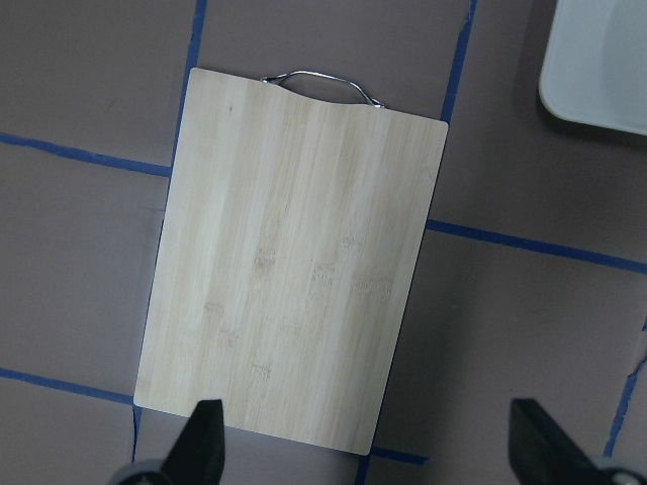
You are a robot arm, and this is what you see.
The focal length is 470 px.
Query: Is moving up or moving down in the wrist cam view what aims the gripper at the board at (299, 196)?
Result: Up
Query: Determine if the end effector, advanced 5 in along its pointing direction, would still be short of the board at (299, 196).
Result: Yep
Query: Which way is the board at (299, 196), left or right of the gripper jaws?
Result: Left
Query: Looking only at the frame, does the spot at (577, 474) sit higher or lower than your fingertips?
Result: Lower
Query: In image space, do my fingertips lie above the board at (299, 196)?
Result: Nope
